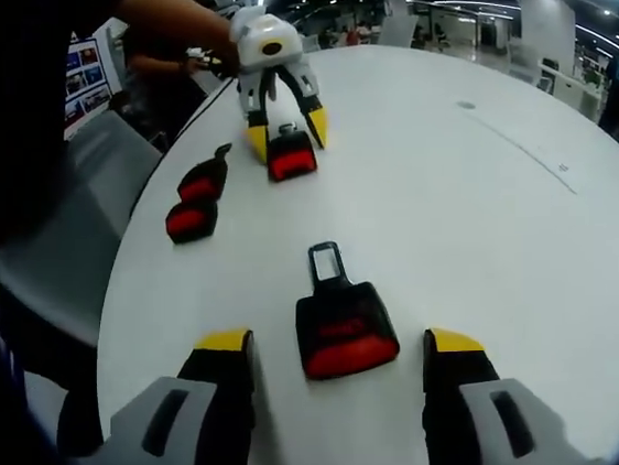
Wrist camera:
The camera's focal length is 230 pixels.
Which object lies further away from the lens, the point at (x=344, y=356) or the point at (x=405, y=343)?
The point at (x=405, y=343).
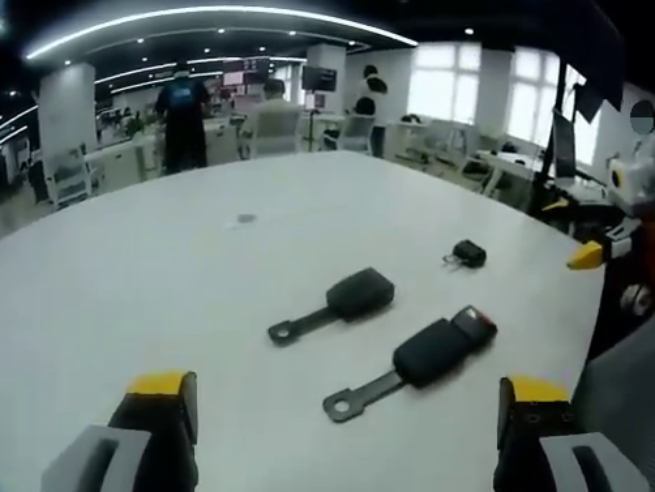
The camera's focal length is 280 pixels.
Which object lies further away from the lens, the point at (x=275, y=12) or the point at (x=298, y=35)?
The point at (x=298, y=35).
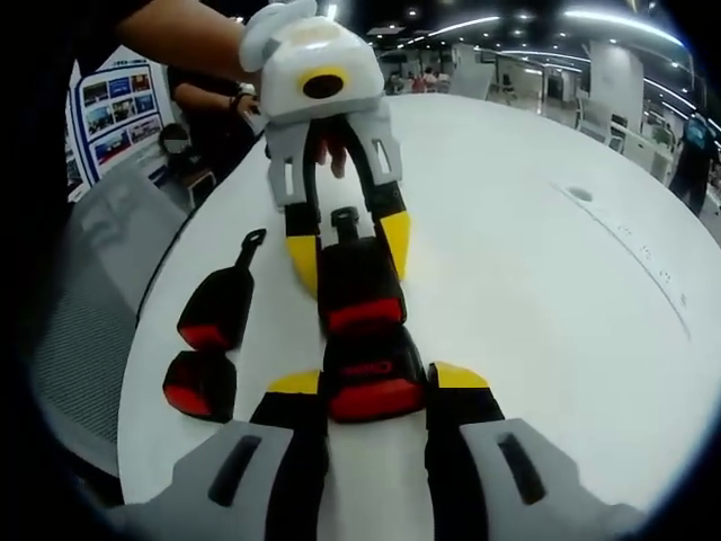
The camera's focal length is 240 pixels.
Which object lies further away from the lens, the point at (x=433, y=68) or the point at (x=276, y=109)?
The point at (x=433, y=68).
